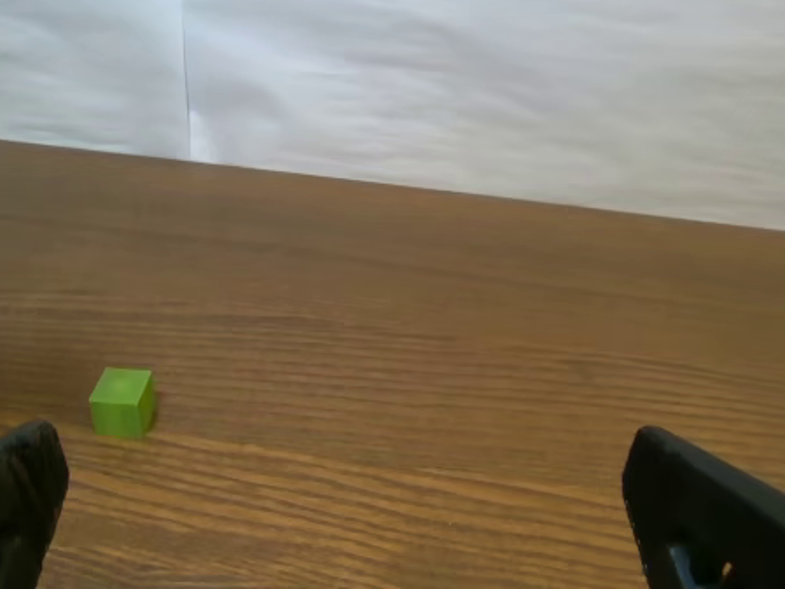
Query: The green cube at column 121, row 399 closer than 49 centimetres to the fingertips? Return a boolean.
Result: True
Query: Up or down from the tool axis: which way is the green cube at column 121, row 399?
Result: Down
